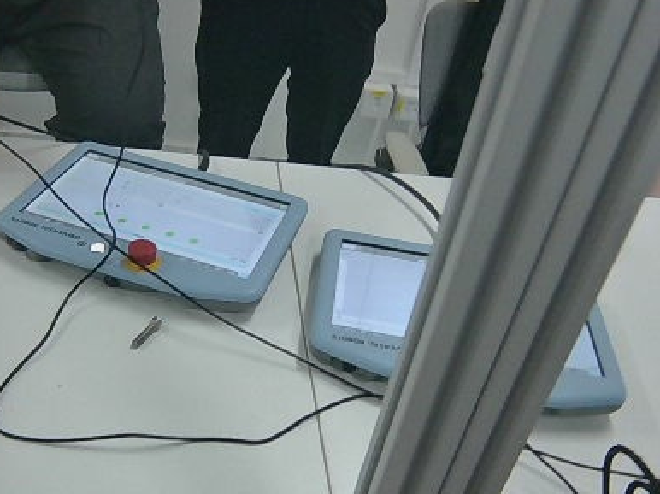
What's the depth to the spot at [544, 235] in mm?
307 mm
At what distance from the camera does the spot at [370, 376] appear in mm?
744 mm
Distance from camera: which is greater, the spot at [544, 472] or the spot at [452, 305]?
the spot at [544, 472]
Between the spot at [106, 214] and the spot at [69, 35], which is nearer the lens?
the spot at [106, 214]
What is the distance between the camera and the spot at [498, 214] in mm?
301 mm
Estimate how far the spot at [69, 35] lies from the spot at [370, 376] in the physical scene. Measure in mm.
728 mm
